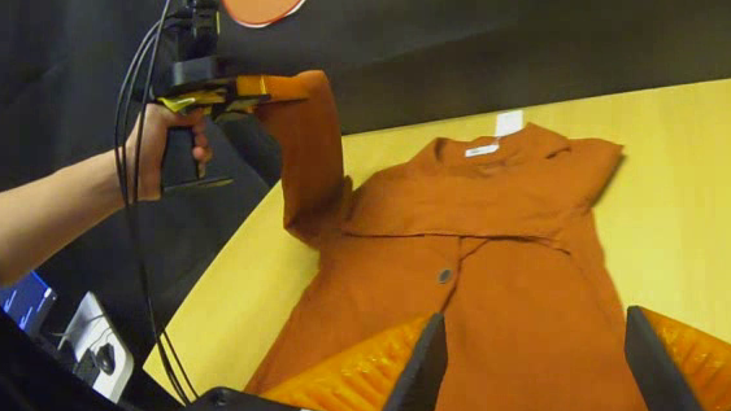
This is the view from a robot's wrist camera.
[request] Give me the depth of the spot at pixel x=462, y=377. Use meters. Roughly is fine.
[reply] 0.39 m
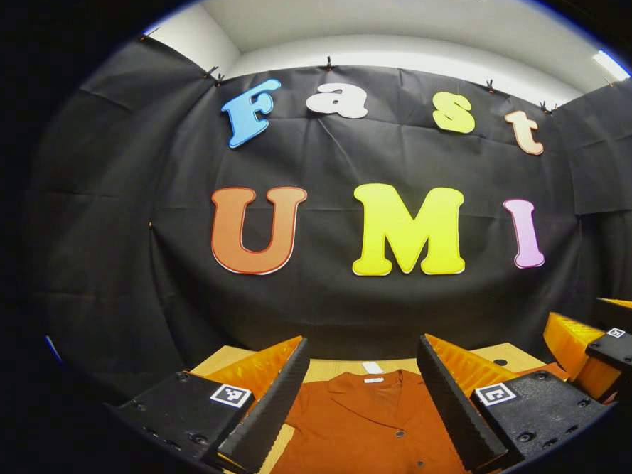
[request] Give me the depth of the spot at pixel x=434, y=174. Use meters. Roughly is fine.
[reply] 0.60 m
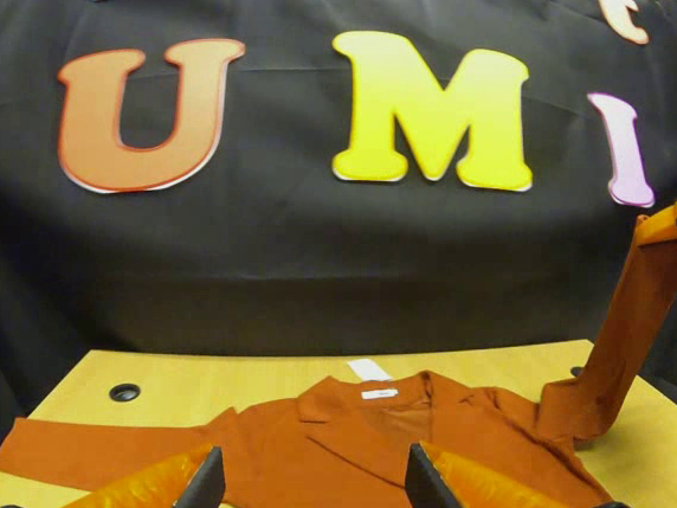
[request] Give me the depth of the spot at pixel x=195, y=50. Use meters. Roughly is fine.
[reply] 0.48 m
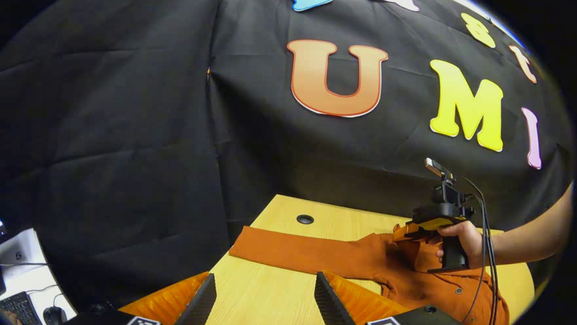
[request] Give me the depth of the spot at pixel x=381, y=308. Use meters. Roughly is fine.
[reply] 0.08 m
